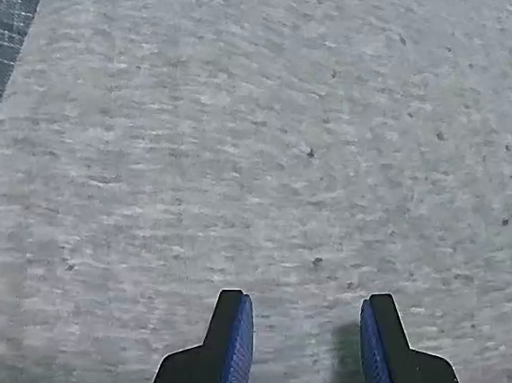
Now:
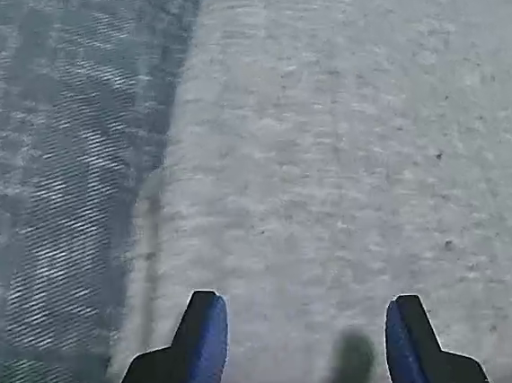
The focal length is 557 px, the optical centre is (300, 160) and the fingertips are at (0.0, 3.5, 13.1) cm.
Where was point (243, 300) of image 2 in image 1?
[47, 349]
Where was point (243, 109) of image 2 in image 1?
[61, 122]
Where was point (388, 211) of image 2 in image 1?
[241, 226]
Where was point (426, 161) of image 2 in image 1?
[294, 162]
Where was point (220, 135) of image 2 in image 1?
[31, 156]
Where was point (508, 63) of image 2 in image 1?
[425, 21]
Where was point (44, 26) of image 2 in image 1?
out of view
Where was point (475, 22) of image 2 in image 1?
out of view
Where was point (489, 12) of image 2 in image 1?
out of view
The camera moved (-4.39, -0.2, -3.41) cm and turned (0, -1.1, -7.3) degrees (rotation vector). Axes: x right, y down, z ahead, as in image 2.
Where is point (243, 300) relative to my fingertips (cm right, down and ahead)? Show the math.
Match in image 1: (47, 349)
Lens distortion: too large to triangulate
Estimated depth ≈ 15.1 cm
Right of the camera = (x - centre x) · depth / focal length = (243 - 300) · 15.1 / 557 = -1.5 cm
Down from the camera = (y - centre y) · depth / focal length = (300 - 160) · 15.1 / 557 = 3.8 cm
From the fingertips = (right, down, depth) - fingertips = (-1.5, 3.8, 15.1) - (0.0, 3.5, 13.1) = (-1.5, 0.3, 2.0) cm
Would the fingertips close on that exact spot? no
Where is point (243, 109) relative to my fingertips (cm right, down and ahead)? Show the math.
Match in image 1: (61, 122)
Lens distortion: too large to triangulate
Estimated depth ≈ 18.8 cm
Right of the camera = (x - centre x) · depth / focal length = (243 - 300) · 18.8 / 557 = -1.9 cm
Down from the camera = (y - centre y) · depth / focal length = (109 - 160) · 18.8 / 557 = -1.7 cm
From the fingertips = (right, down, depth) - fingertips = (-1.9, -1.7, 18.8) - (0.0, 3.5, 13.1) = (-1.9, -5.2, 5.7) cm
Would the fingertips close on that exact spot? no
